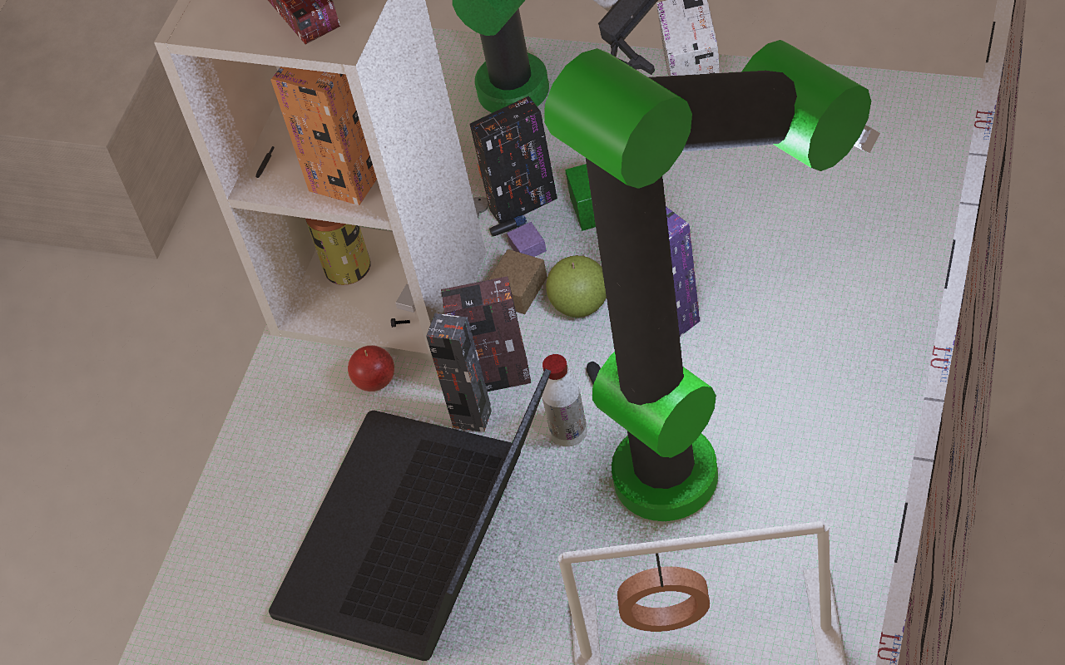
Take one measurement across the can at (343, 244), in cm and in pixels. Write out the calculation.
Actual span ~ 6.5 cm
Edges: (317, 254), (363, 238)
Span in pixels = sqrt((363 - 317)**2 + (254 - 238)**2) = 49 px
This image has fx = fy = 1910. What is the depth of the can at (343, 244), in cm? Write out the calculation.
Depth = focal length * actual span / span in pixels = 1910 * 6.5 / 49 = 253.4 cm
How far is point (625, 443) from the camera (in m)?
2.39
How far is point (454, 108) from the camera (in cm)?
283.8
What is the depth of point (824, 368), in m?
2.46
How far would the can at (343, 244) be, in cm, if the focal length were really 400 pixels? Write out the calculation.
Depth = focal length * actual span / span in pixels = 400 * 6.5 / 49 = 53.1 cm
